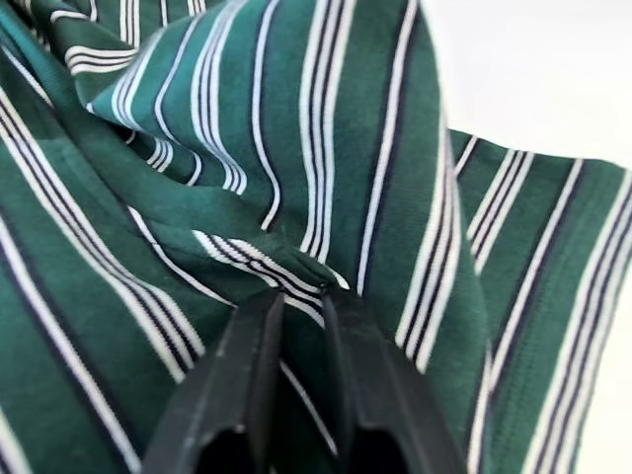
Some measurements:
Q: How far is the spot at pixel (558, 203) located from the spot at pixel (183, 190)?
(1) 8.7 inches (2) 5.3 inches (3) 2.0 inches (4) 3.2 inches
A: (2)
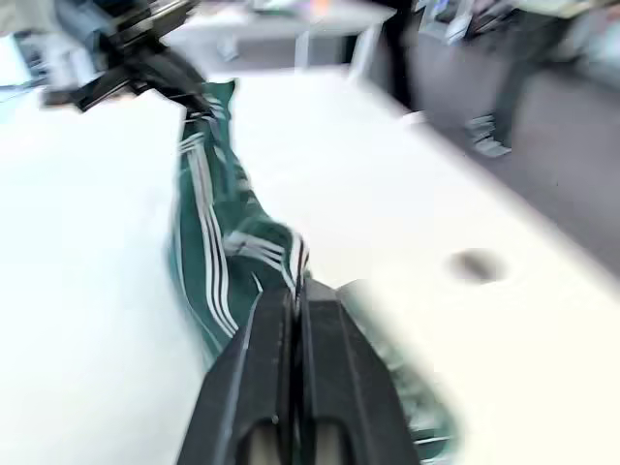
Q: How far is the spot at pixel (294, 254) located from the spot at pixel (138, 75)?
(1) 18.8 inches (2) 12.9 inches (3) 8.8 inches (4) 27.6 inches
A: (3)
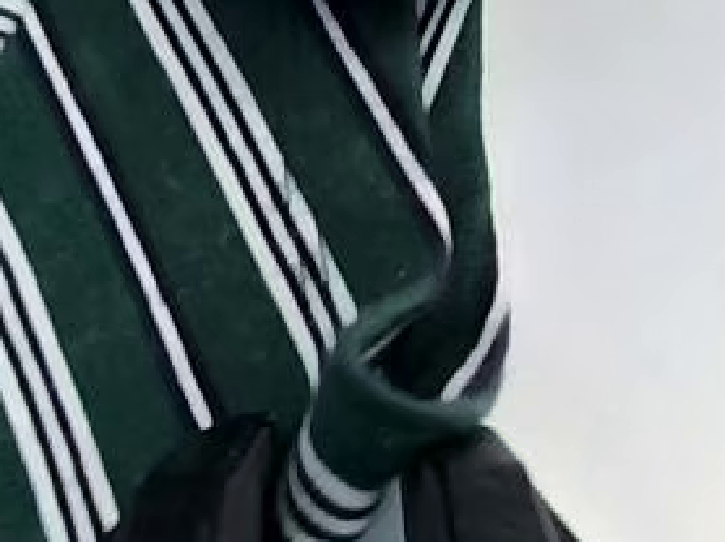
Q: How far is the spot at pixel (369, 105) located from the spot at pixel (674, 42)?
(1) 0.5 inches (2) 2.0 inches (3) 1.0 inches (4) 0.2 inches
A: (2)
